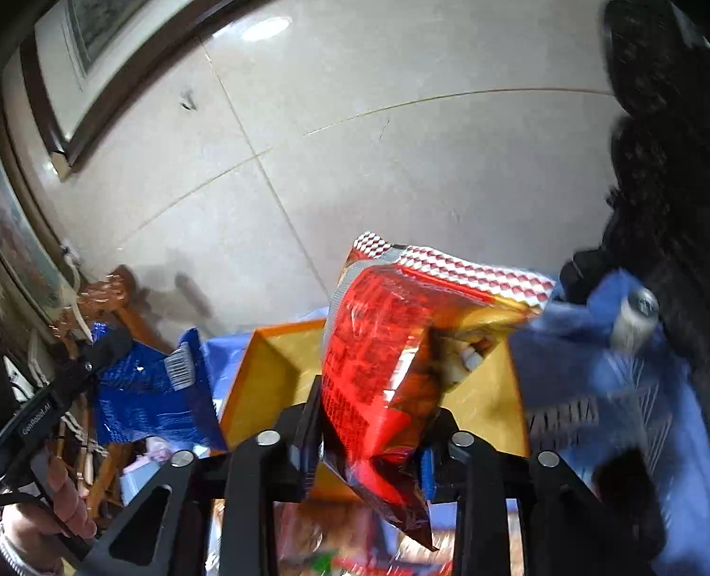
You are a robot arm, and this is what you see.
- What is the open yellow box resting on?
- A blue covering
- Estimate how far the spot at <373, 99> lies from the puffy red snack bag located at <378, 366> in the physical scene. I need it in cm. No need to be exact. Reply in plain English.
- approx 33 centimetres
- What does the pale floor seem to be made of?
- The floor seems to be made of glossy tiles.
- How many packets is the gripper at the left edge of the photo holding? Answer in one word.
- One
- please estimate depth for the spot at <418, 120>
I need it in cm. No need to be exact. Reply in plain English.
- Close to 31 centimetres.
- Range to the spot at <373, 99>? I need it in cm. No need to be exact. Reply in plain English.
- The depth is 30 centimetres.
